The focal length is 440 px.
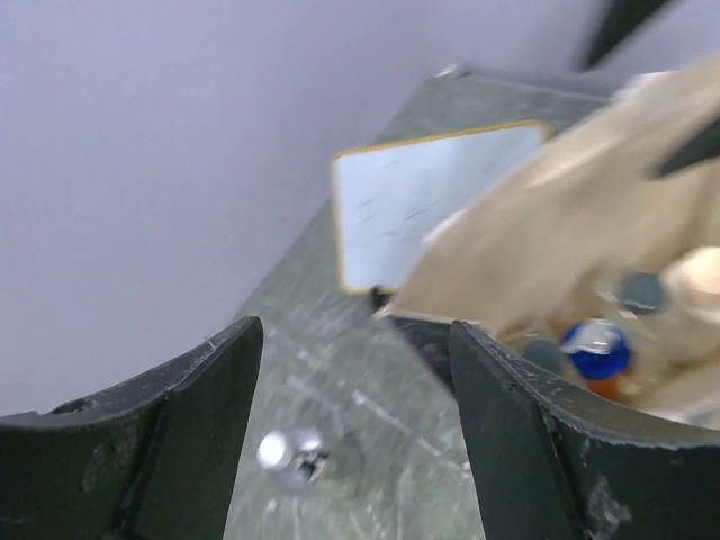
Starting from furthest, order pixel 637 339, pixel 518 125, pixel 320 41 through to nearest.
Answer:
pixel 320 41 → pixel 518 125 → pixel 637 339

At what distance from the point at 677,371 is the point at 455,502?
0.908ft

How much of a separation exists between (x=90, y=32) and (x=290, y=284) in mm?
432

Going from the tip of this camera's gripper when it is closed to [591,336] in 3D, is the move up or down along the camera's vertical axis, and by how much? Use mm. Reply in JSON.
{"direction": "down", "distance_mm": 35}

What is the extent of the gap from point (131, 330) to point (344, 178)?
0.38 m

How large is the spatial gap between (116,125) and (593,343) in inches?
21.71

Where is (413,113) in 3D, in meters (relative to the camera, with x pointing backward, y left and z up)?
(-0.852, -0.106, 0.310)

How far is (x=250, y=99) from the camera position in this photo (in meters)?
0.62

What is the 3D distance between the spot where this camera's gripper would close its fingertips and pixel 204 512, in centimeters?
7.2

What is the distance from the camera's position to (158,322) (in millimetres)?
660

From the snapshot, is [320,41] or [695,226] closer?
[695,226]

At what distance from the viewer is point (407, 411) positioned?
569 millimetres

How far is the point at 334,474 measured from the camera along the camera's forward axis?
0.56 metres

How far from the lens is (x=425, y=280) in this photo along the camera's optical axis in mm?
339

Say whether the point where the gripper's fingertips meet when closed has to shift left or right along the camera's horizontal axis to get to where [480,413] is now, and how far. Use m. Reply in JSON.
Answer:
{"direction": "right", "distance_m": 0.028}

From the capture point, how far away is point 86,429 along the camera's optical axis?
6.0 centimetres

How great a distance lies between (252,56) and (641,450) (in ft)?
2.18

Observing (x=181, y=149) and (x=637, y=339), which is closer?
(x=637, y=339)

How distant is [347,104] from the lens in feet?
2.50

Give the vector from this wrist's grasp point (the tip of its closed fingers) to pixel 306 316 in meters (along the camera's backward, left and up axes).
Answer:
(-0.554, 0.084, -0.051)

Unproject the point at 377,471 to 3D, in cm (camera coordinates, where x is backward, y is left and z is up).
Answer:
(-54.5, -2.3, -24.7)

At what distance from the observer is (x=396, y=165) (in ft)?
2.04

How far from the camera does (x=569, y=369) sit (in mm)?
371

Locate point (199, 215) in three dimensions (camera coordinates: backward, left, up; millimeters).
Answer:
(-639, 231, 83)

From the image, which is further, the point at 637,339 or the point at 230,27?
the point at 230,27

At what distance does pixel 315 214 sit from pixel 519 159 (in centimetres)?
38.1

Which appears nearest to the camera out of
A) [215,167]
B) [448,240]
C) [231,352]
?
[231,352]
